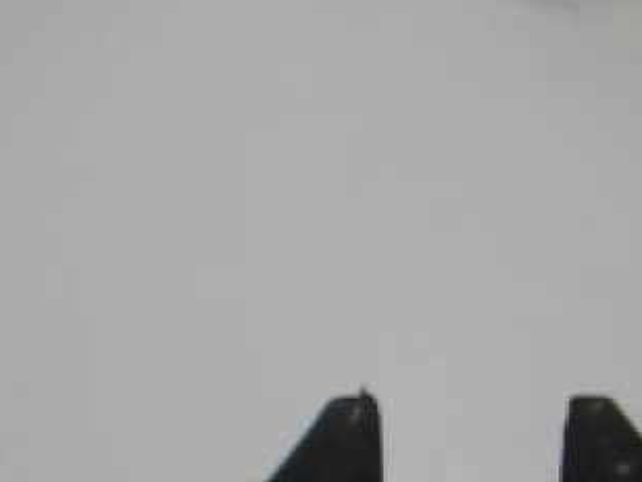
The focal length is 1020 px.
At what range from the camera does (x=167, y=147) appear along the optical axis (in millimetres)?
425

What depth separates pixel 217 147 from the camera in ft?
1.38

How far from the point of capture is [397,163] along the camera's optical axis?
15.79 inches

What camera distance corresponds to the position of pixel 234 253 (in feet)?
1.26

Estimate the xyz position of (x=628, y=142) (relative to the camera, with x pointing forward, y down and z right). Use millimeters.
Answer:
(390, -38, 120)

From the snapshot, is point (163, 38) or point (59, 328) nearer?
point (59, 328)

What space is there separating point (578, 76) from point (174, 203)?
0.566 ft

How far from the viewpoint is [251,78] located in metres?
0.44

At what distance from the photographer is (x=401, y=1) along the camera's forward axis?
0.46m

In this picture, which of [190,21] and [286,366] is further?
[190,21]

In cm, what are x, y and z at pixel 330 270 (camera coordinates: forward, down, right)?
(37.4, 1.1, 0.3)

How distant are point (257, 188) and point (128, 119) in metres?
0.07

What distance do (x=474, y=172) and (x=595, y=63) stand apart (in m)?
0.08

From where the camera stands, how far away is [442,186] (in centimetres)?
39.0

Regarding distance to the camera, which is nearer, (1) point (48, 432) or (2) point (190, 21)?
(1) point (48, 432)

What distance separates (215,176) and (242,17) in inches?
3.77

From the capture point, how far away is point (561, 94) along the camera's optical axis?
41.1cm

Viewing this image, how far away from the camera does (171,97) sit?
1.454ft

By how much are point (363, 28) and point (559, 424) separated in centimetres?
21.0

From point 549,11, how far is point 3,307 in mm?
254

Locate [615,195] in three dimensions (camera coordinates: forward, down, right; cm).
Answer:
(37.5, -1.7, 11.1)
